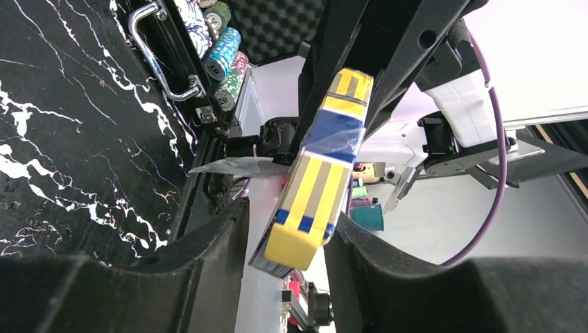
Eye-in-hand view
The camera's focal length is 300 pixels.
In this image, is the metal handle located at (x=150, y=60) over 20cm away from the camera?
Yes.
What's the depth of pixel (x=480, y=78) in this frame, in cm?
Its depth is about 32cm.
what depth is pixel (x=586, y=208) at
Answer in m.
That's 2.53m.
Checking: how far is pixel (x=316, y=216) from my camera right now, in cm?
It's roughly 10cm from the lens.
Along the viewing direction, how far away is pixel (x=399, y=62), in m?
Close to 0.15m.
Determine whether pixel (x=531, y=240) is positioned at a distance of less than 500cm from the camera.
Yes.
